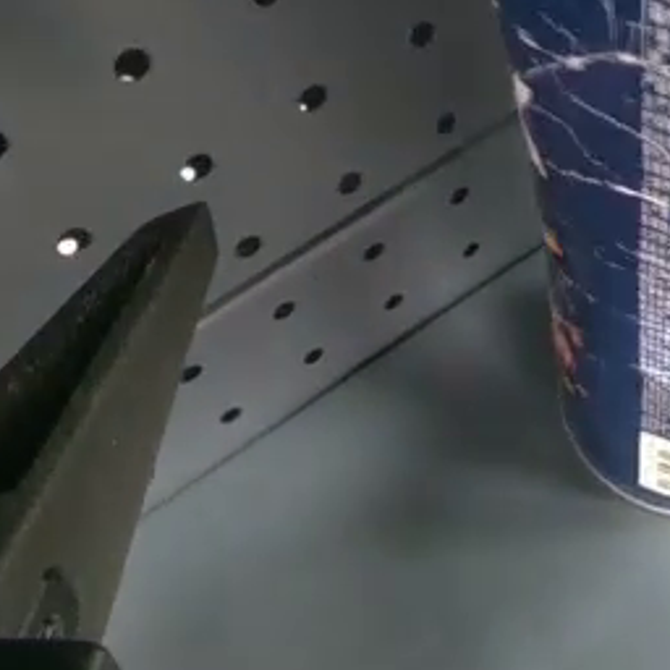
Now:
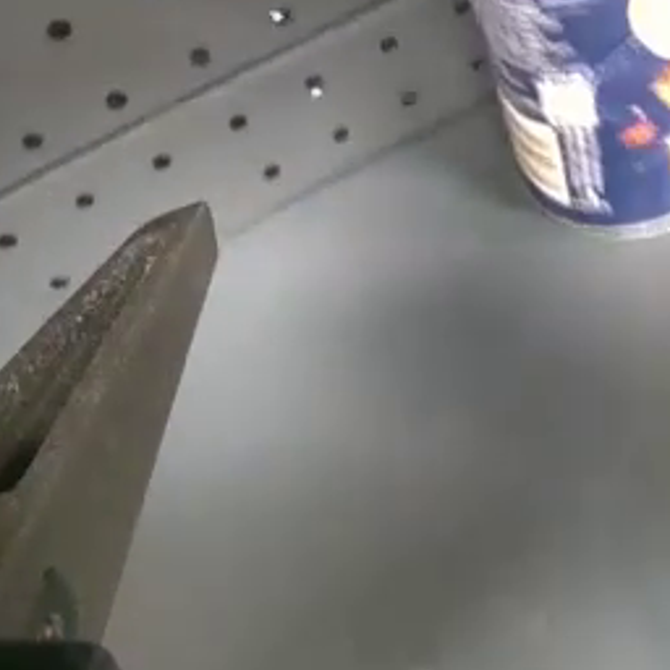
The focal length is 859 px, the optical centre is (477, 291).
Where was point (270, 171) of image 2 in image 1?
[230, 414]
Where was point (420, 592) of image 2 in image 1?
out of view
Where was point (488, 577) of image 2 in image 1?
out of view
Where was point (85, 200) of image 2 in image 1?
out of view
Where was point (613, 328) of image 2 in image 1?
out of view
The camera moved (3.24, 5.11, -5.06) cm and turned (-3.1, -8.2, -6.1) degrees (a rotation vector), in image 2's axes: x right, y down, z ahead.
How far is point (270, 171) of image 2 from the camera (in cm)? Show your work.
Match in image 1: (230, 414)
Lens distortion: small
Corrected for the turn = (230, 414) rotated by (3.1, 8.2, 6.1) degrees = (351, 344)
Shift in y = 344 - 171 = 173 px
Pixels from centre = 344 - 291 = 53 px
Depth = (focal length * move down - pixels from centre * move ahead) / shift = (859 * 5.11 - 53 * (-5.06)) / 173 = (4389.49 - (-268.18)) / 173 = 4657.67 / 173 = 26.9 cm
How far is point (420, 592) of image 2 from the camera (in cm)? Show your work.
Match in image 1: out of view, so can't triangulate
Depth: about 20.4 cm
